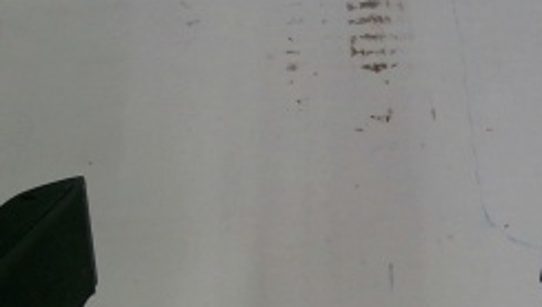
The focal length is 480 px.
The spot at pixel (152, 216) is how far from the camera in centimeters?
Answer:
As far as I can tell, the spot at pixel (152, 216) is 27.3 centimeters from the camera.
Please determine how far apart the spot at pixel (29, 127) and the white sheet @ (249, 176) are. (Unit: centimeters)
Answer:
The spot at pixel (29, 127) and the white sheet @ (249, 176) are 12.9 centimeters apart.
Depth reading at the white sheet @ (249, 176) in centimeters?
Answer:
The white sheet @ (249, 176) sits 28.6 centimeters from the camera.
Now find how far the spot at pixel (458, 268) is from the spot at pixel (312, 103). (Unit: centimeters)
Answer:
Measured point to point, the spot at pixel (312, 103) and the spot at pixel (458, 268) are 13.4 centimeters apart.
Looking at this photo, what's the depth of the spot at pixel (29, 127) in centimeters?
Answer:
The spot at pixel (29, 127) lies at roughly 27.6 centimeters from the camera.
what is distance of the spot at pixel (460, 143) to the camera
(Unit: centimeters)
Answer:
The camera is separated from the spot at pixel (460, 143) by 30.9 centimeters.
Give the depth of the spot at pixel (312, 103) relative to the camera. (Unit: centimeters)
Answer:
Along the camera's viewing axis, the spot at pixel (312, 103) is 30.2 centimeters out.
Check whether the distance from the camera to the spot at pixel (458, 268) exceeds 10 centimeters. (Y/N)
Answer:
Y
